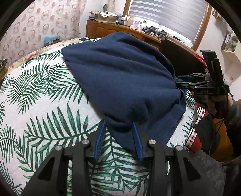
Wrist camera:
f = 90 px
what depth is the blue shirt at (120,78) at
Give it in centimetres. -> It's about 16 centimetres away.
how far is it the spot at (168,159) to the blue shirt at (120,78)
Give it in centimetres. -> I'd say 14 centimetres.
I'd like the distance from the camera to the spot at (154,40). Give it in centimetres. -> 92 centimetres.
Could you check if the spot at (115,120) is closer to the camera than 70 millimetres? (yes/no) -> No.
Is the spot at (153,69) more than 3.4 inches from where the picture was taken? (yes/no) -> Yes.
